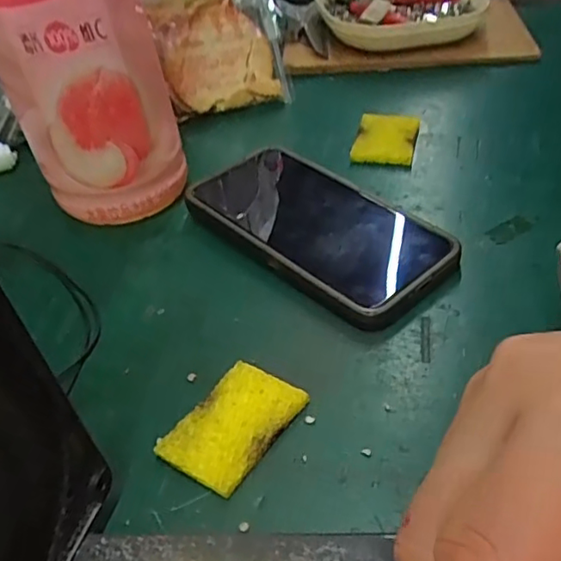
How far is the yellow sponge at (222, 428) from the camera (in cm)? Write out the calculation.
Endpoints: (271, 374), (186, 475)
Real size ≈ 5.6 cm
Size in the image = √((271 − 186)² + (475 − 374)²) = 132 px
Focal length ≈ 600 px
Depth = focal length × real size ÷ size in the image = 600 × 5.6 ÷ 132 = 25.5 cm
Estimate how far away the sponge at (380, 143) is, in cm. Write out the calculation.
Endpoints: (351, 146), (415, 146)
Real size ≈ 4.3 cm
Size in the image = 415 − 351 = 64 px
Depth = focal length × real size ÷ size in the image = 600 × 4.3 ÷ 64 = 40.3 cm
